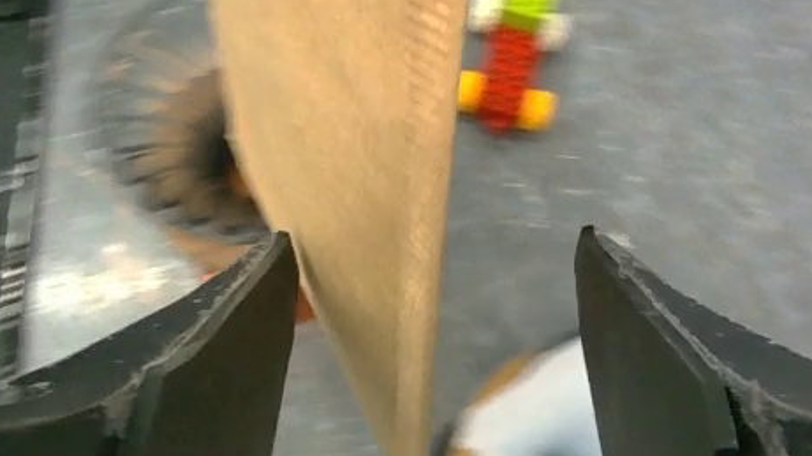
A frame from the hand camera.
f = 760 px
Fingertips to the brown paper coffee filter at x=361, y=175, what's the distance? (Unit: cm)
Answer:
Approx. 4.4 cm
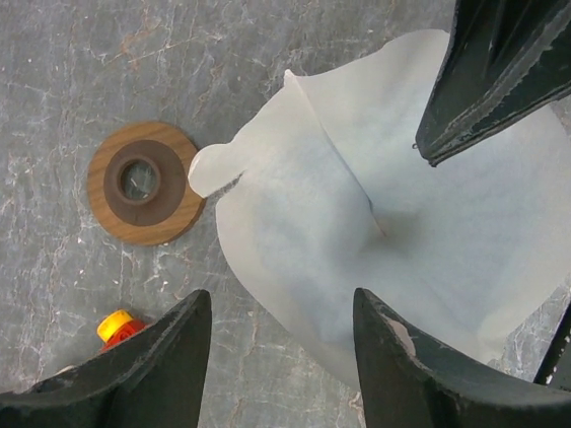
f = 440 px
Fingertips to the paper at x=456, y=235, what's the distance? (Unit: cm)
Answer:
Approx. 6.7 cm
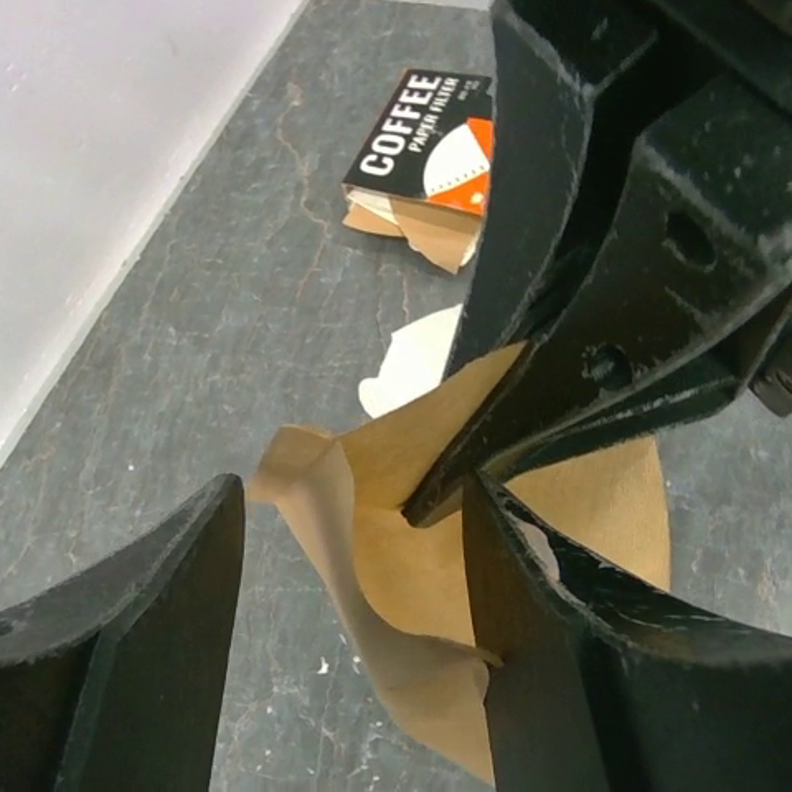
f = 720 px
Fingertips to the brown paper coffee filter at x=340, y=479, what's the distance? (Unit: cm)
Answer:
Approx. 1.1 cm
